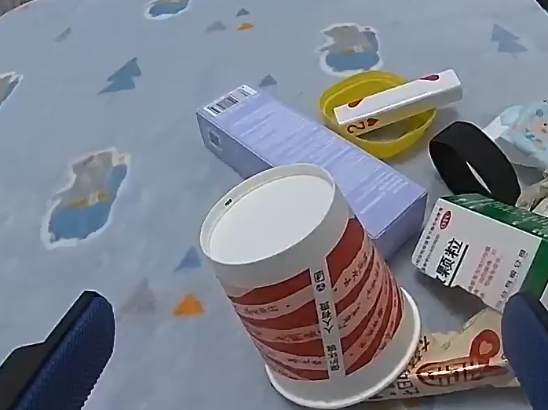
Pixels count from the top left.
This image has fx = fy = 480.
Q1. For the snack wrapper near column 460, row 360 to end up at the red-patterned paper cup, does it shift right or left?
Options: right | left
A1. left

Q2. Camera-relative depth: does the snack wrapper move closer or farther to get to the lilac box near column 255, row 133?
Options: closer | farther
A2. farther

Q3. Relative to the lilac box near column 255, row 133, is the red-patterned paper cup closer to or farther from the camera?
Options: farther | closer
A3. closer

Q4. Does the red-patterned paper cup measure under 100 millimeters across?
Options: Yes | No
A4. Yes

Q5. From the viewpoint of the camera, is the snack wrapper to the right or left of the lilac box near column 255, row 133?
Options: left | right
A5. right

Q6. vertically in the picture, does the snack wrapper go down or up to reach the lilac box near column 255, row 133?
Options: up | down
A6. up

